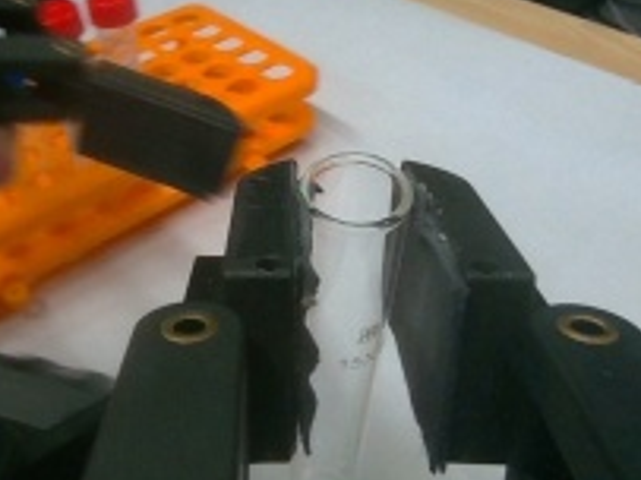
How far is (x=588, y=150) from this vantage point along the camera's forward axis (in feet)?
1.271

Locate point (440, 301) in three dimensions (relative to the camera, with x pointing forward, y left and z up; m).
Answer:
(0.080, -0.014, -0.007)

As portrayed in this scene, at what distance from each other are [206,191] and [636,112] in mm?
331

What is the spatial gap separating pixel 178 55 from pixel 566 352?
13.77 inches

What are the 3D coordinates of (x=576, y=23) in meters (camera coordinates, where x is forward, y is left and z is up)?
(0.537, -0.200, 0.170)

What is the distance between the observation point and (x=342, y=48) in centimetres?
47.5

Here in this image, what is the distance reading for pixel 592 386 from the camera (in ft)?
0.212

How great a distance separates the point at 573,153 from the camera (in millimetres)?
386

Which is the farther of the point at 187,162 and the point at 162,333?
the point at 187,162

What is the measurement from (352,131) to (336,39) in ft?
0.369

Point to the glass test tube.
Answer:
(339, 342)

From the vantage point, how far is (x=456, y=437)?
0.083 meters

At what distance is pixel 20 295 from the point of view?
295 millimetres

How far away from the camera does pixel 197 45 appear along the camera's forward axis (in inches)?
15.34

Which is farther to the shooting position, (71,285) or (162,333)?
(71,285)

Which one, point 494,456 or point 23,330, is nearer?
point 494,456

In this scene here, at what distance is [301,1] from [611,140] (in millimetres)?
261

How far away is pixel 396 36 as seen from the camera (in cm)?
48.5
